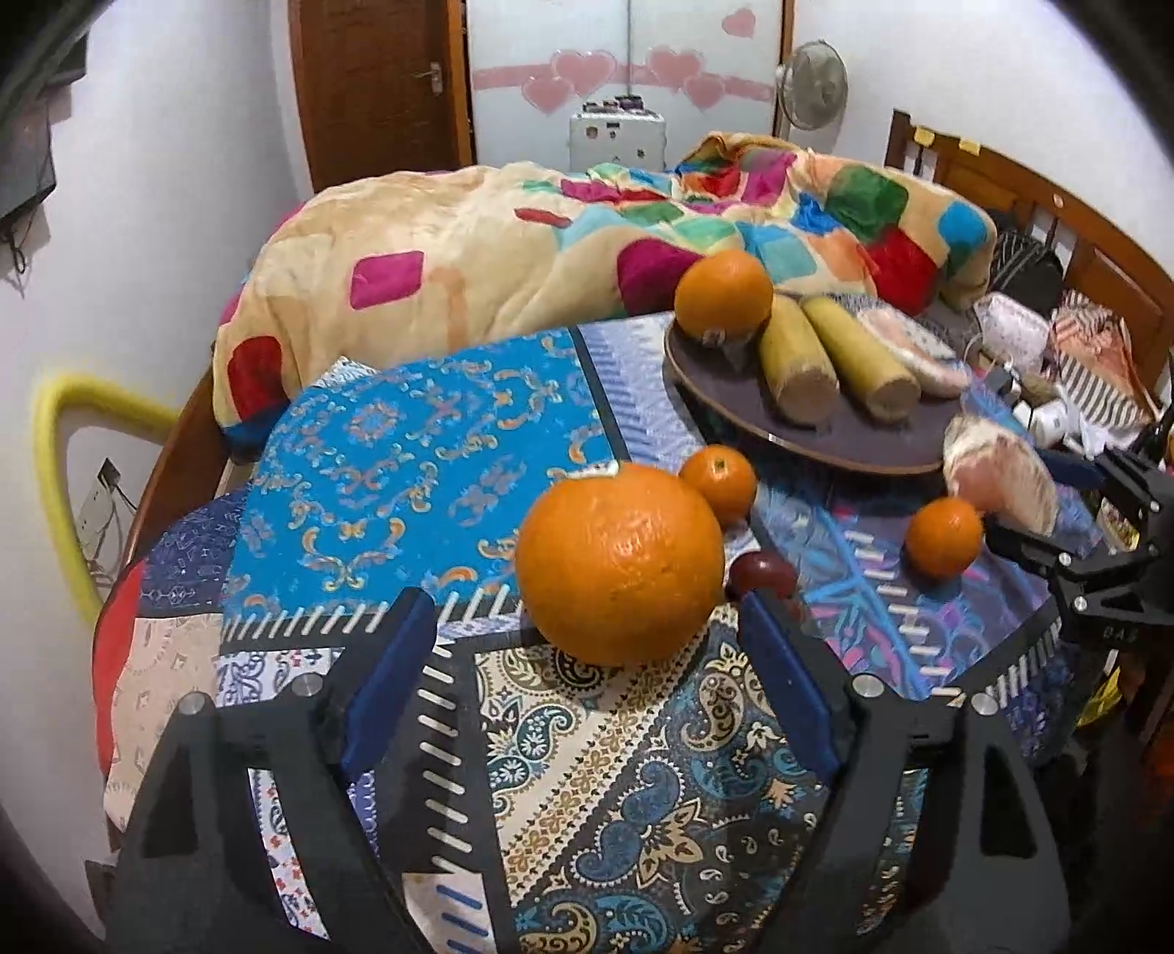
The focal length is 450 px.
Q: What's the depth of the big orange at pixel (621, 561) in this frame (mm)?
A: About 116 mm
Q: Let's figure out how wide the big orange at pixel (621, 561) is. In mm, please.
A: About 62 mm
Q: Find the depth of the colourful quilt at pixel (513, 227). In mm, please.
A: About 493 mm
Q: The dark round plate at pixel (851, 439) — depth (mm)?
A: About 207 mm
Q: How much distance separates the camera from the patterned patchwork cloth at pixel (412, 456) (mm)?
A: About 221 mm
